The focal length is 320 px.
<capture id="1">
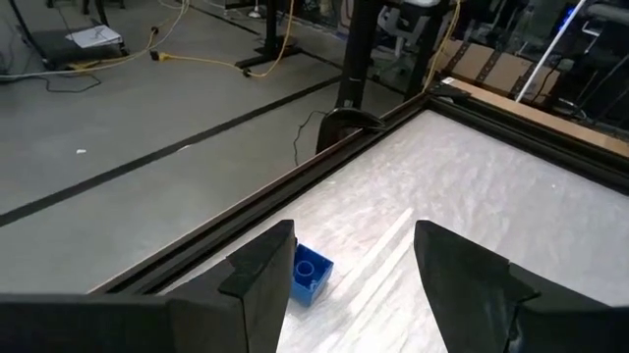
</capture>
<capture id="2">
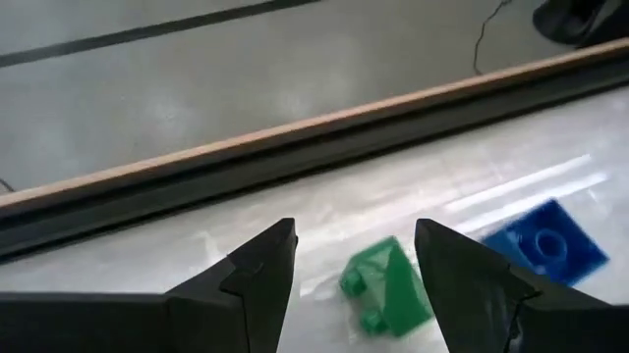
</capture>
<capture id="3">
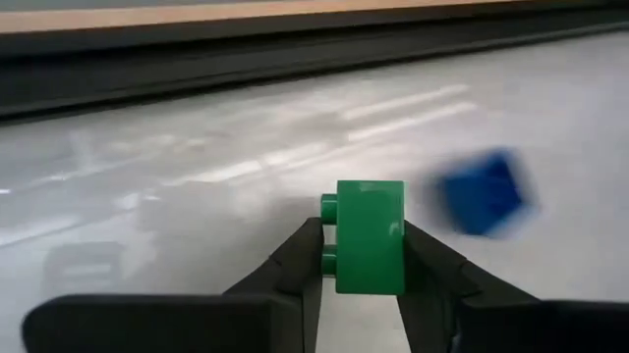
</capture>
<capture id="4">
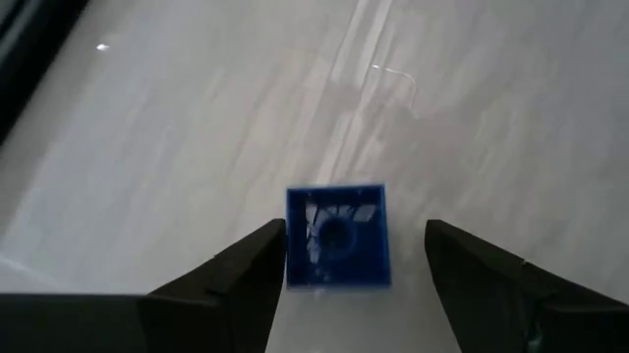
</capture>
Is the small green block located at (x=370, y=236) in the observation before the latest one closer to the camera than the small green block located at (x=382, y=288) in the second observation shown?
Yes.
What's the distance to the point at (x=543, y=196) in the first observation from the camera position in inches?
14.7 inches.
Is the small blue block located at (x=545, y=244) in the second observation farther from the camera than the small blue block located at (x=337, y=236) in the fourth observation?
Yes.
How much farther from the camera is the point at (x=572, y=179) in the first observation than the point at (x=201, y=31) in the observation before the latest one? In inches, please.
11.6 inches.
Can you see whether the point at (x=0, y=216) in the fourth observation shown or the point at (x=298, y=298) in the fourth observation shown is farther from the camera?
The point at (x=0, y=216) in the fourth observation shown.
